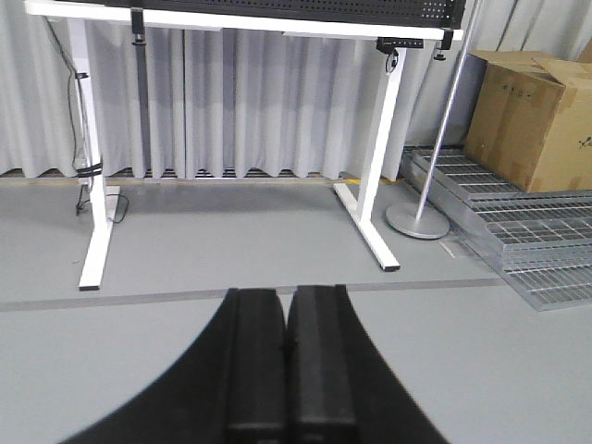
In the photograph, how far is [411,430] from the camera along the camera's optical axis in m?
0.074

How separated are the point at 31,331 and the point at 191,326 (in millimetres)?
435

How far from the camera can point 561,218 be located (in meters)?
1.868

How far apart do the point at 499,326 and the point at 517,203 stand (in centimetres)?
65.2

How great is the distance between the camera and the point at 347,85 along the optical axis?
2051 mm

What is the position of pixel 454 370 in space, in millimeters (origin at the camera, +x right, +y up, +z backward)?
(477, -475, -1290)

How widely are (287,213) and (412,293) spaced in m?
0.647

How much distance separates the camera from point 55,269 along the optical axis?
151.5cm

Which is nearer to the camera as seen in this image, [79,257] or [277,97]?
[79,257]

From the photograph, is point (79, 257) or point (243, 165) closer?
point (79, 257)

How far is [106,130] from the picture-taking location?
1958mm

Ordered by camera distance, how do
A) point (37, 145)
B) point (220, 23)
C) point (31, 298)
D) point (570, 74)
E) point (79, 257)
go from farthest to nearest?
point (37, 145), point (570, 74), point (79, 257), point (31, 298), point (220, 23)

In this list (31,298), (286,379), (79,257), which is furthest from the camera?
(79,257)

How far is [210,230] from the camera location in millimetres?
1804

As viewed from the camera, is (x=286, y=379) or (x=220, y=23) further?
(x=220, y=23)

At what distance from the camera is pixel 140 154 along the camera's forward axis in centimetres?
200.9

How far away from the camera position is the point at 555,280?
5.544 ft

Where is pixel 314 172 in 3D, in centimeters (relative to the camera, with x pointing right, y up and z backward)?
(14.7, 14.7, -228.5)

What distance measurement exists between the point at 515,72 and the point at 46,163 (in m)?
2.039

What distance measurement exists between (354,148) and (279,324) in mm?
2207

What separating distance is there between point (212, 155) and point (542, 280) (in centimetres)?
142.8

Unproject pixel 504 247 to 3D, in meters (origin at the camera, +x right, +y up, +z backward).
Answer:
(0.806, -0.168, -1.684)

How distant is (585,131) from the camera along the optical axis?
181.5 centimetres
